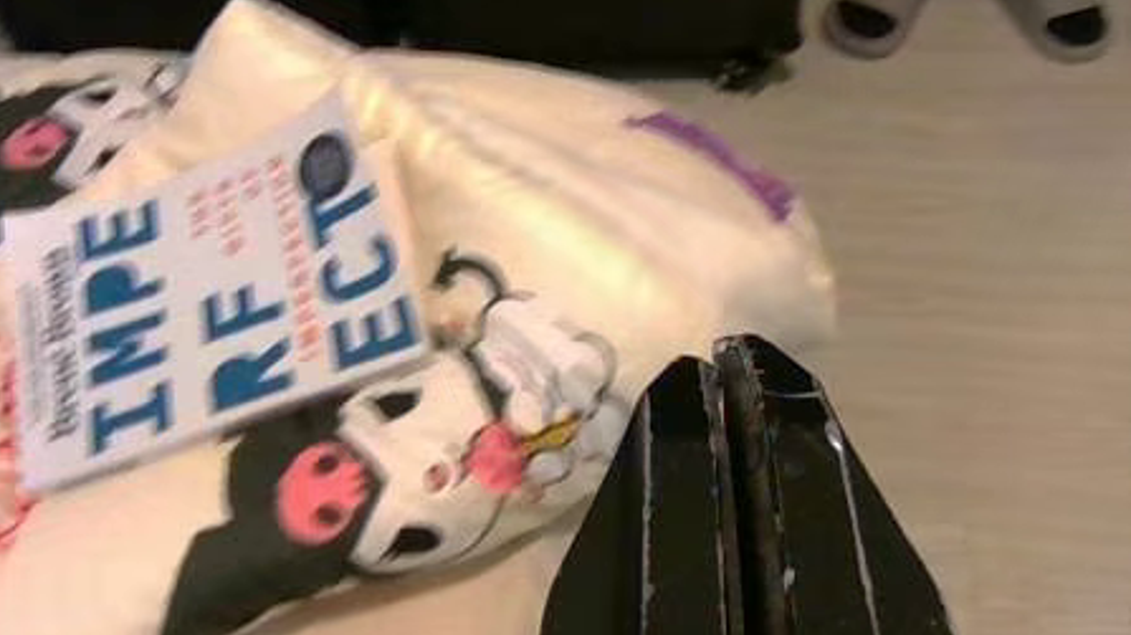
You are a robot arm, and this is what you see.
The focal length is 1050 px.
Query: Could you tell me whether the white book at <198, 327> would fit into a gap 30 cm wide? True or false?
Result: True
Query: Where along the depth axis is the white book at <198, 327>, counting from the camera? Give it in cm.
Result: Maybe 46.2 cm.
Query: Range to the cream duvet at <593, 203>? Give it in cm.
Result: 49.8 cm.
